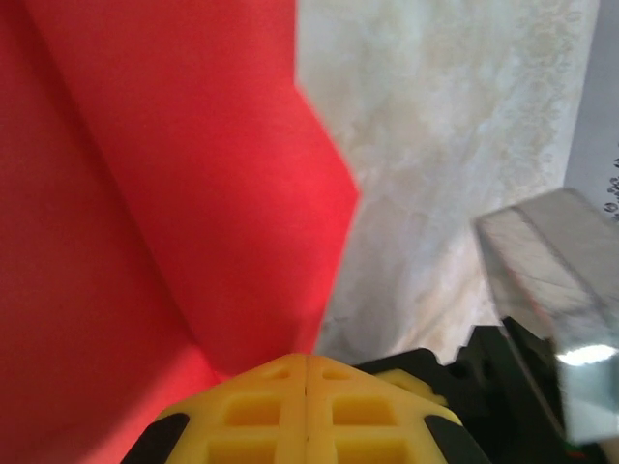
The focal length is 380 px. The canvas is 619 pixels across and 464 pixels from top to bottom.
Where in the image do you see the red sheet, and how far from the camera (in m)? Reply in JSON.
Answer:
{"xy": [184, 192], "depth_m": 0.084}

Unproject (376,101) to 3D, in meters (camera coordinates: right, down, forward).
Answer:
(0.027, -0.049, 0.138)

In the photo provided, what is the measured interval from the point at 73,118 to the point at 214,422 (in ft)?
0.197

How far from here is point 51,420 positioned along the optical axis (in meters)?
0.078

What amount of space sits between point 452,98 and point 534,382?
0.437 feet

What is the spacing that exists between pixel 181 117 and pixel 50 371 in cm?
5.8

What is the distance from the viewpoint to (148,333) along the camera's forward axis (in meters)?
0.091

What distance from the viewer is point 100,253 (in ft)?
0.257

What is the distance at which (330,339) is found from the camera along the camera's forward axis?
0.149 metres

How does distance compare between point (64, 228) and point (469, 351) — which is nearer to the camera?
point (64, 228)

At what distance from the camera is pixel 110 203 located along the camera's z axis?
0.256 feet

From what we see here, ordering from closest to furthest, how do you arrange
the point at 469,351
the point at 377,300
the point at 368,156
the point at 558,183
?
the point at 469,351 → the point at 368,156 → the point at 377,300 → the point at 558,183

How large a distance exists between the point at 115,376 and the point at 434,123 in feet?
0.525

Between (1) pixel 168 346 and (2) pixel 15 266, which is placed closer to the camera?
(2) pixel 15 266

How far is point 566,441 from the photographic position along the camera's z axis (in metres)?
0.091

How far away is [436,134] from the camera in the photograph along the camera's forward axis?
179mm

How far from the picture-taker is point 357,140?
0.135 metres

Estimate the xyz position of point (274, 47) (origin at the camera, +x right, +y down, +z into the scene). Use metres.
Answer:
(-0.007, -0.045, 0.091)
